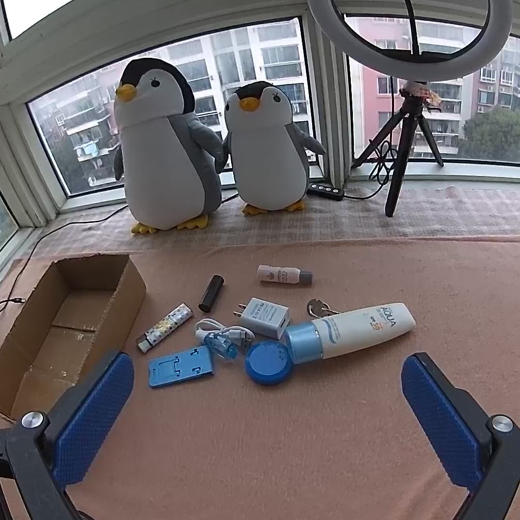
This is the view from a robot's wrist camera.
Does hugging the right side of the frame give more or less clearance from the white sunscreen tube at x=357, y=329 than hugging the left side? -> less
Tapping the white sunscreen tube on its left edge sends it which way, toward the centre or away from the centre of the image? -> away from the centre
